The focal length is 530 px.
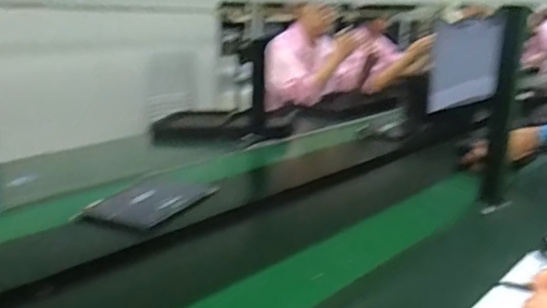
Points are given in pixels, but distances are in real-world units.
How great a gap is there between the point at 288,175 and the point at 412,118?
59.5cm

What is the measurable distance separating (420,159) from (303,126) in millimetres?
467

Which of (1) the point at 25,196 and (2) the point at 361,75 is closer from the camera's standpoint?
(1) the point at 25,196

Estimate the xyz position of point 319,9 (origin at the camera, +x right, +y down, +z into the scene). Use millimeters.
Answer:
(183, -574, 2104)

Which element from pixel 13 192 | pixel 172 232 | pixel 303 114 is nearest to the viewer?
pixel 172 232

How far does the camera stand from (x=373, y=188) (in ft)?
4.278

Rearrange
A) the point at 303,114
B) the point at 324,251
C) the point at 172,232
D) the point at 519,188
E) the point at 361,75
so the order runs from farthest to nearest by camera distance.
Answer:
the point at 361,75 > the point at 303,114 > the point at 519,188 > the point at 172,232 > the point at 324,251

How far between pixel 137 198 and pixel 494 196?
2.412ft

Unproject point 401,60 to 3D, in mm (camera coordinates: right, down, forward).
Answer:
(615, -450, 2522)

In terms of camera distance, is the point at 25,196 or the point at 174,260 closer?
the point at 174,260

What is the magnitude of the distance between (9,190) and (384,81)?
1719 mm

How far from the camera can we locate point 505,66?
1004 mm

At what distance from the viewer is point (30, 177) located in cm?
132.2

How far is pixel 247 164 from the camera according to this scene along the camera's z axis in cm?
138.8

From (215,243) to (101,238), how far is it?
0.693 feet

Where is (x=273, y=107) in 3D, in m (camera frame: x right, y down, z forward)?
(0.002, -0.185, 2.090)

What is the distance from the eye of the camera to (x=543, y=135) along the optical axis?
48.30 inches

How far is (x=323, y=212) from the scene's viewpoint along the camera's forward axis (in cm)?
115.8

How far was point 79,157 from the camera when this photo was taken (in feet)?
4.990

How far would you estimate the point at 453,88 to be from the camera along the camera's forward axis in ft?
4.977

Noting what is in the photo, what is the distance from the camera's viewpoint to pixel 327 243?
0.900 m

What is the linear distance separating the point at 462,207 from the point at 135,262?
0.662 meters
